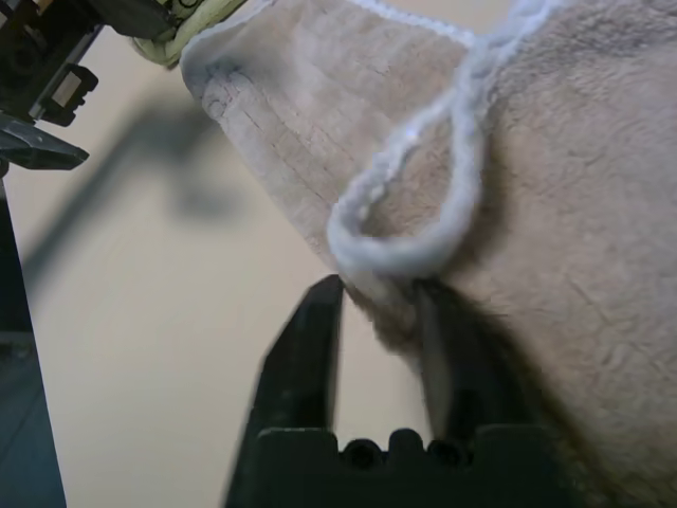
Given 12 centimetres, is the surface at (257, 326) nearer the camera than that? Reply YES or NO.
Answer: NO.
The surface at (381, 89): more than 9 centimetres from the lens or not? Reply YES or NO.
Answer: YES.
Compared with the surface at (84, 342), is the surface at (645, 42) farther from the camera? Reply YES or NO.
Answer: NO.
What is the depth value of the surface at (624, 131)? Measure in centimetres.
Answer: 9.4
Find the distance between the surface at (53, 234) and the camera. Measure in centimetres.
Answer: 34.4
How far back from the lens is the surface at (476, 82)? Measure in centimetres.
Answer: 12.0
